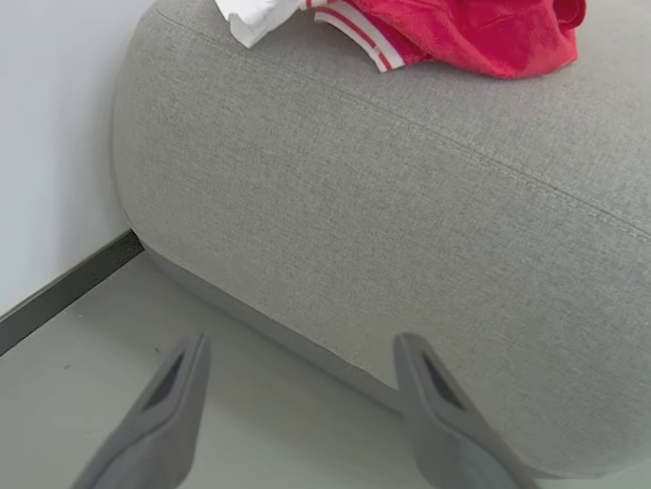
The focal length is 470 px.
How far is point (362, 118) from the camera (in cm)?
31.0
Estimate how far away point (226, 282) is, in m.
0.45
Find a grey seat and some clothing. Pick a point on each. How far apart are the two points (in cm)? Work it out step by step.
Grey seat: pixel (529, 219), depth ≈ 29.0 cm
Clothing: pixel (483, 10), depth ≈ 28.9 cm
Difference in the image plane ≈ 13.6 cm
Depth difference = 29.0 - 28.9 = 0.1 cm
Distance = √(difference in the image plane² + depth difference²) = √(13.6² + 0.1²) = 13.6 cm
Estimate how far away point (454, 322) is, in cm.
34.0
